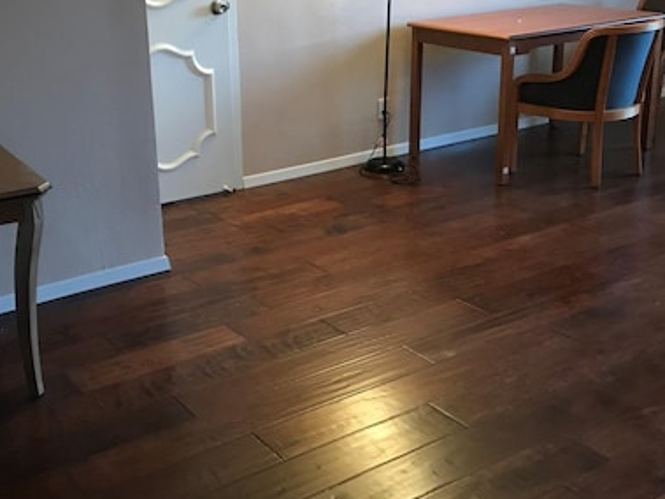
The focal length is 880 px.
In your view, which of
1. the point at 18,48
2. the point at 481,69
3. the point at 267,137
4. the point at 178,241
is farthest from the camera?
the point at 481,69

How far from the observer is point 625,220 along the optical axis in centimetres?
391

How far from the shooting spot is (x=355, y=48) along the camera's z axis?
457 centimetres

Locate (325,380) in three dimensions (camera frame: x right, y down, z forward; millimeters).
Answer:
(-22, 378, 2591)

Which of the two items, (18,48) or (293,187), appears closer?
(18,48)

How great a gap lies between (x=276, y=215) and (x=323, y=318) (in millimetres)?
1112

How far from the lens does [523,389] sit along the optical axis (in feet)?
8.42

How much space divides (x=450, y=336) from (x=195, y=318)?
840mm

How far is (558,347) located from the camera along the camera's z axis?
2.81 m

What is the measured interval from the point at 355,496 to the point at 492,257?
1614mm

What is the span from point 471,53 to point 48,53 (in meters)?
2.90

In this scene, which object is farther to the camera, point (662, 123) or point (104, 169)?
point (662, 123)

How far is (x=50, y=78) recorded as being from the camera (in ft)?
9.40

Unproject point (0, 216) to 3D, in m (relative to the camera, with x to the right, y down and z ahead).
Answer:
(-0.87, -0.08, 2.25)

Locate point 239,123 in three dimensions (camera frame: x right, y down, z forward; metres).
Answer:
(-0.45, -0.61, 4.25)

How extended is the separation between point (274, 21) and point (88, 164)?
1.53 metres

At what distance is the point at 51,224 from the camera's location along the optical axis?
3.02 meters

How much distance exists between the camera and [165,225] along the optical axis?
385cm

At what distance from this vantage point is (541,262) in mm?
3460

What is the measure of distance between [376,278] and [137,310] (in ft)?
2.89

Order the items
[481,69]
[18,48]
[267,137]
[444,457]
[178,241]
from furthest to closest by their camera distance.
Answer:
[481,69] > [267,137] > [178,241] > [18,48] > [444,457]

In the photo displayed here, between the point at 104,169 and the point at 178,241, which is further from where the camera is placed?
the point at 178,241

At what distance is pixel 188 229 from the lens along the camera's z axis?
3.82 meters
